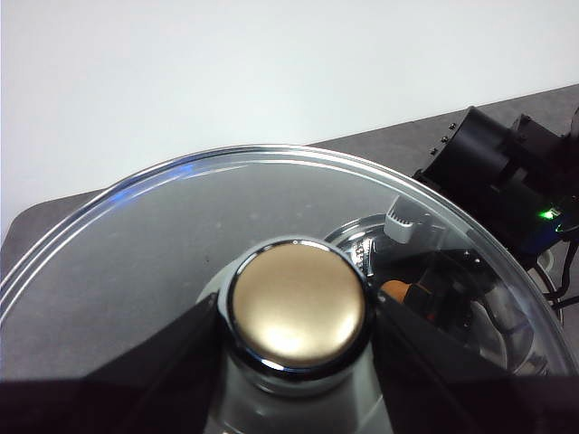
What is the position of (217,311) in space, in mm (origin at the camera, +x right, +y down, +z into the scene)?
(-22, 26, 113)

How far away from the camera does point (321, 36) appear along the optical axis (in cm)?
78.3

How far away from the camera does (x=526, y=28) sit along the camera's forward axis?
2.930ft

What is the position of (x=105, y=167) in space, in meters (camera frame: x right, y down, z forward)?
(-0.379, -0.099, 0.818)

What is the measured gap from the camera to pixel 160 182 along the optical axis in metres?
0.219

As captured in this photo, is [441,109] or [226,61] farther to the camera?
[441,109]

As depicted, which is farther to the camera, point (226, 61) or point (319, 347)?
point (226, 61)

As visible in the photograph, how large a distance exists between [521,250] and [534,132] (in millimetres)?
85

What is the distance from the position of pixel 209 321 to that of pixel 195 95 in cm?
74.5

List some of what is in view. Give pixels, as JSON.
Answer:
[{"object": "lid", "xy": [181, 235]}]

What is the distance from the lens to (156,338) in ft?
0.315

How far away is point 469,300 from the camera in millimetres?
220

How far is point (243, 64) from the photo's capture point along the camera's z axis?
775 mm

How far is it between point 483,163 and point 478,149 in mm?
10

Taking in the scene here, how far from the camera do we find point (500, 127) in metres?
0.296

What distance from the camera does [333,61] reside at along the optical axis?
81.7 cm

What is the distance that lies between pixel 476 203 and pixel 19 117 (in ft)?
2.522

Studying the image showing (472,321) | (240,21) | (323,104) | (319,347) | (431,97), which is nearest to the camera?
(319,347)
